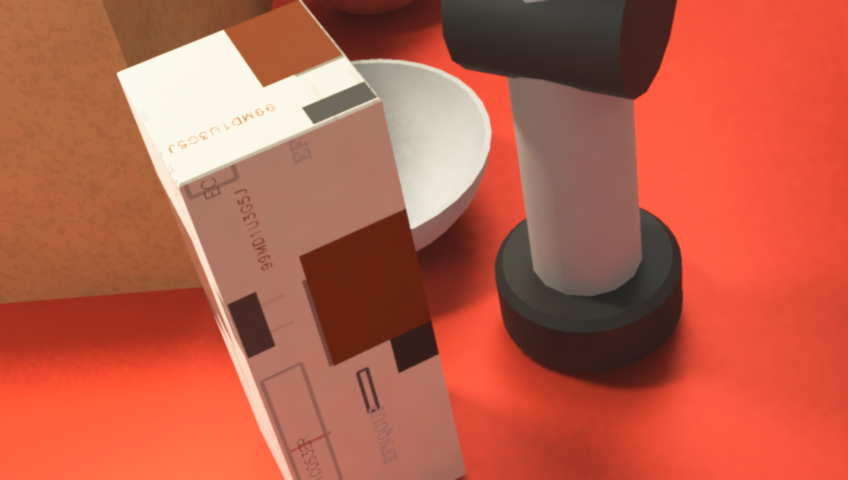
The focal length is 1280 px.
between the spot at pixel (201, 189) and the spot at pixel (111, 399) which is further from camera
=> the spot at pixel (111, 399)
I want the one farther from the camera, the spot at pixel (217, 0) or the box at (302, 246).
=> the spot at pixel (217, 0)
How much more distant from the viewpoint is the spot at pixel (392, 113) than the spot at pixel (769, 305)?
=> about 11.0 centimetres
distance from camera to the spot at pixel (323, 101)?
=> about 40.8 centimetres
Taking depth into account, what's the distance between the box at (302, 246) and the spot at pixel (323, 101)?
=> about 5.1 centimetres
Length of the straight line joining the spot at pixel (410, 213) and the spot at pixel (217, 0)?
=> about 16.4 centimetres
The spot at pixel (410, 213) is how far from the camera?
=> about 66.3 centimetres
